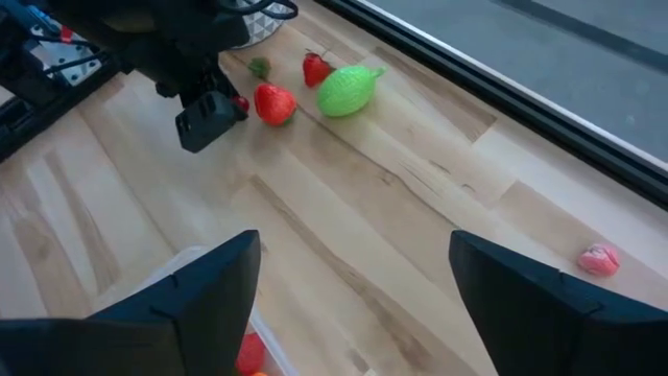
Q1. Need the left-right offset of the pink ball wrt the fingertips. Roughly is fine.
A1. 20 centimetres to the right

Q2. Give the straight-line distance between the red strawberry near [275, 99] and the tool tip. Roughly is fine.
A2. 30 centimetres

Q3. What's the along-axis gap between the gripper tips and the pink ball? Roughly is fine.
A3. 13 centimetres

